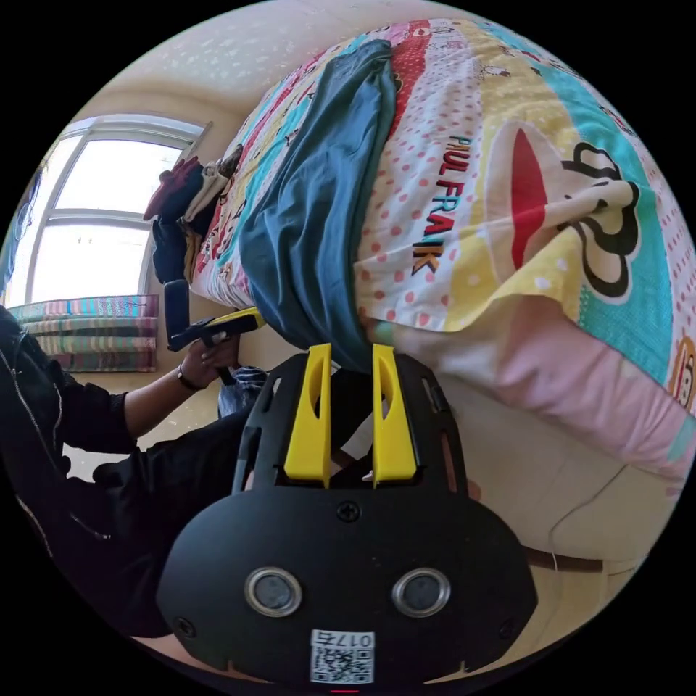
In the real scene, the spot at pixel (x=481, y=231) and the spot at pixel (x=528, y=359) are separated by 7.3cm, point to point.
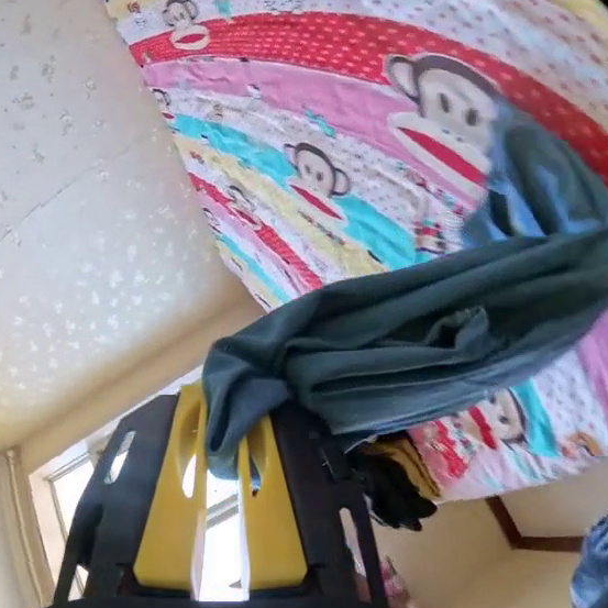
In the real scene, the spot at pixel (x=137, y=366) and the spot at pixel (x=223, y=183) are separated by 126.7cm, point to point.
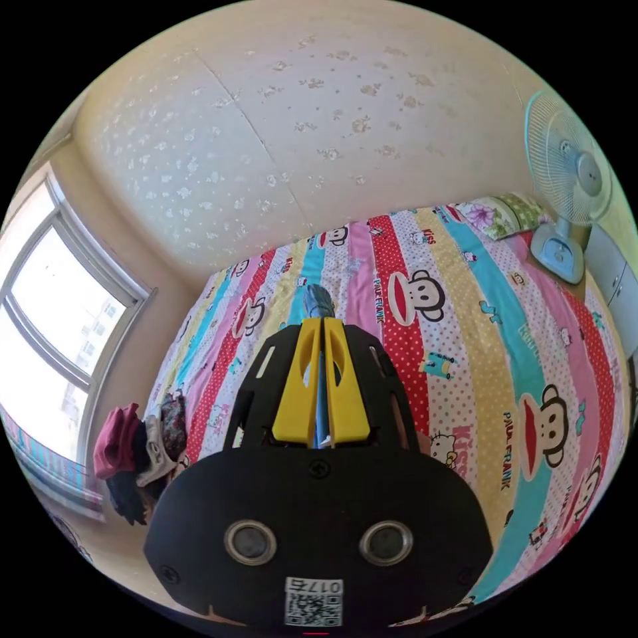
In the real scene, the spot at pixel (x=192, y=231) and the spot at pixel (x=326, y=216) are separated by 81.5cm, point to point.
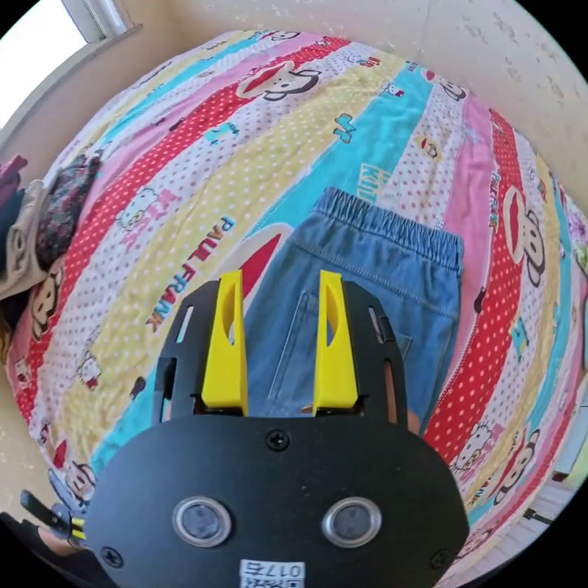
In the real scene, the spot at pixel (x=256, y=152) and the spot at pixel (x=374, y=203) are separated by 17.8cm, point to point.
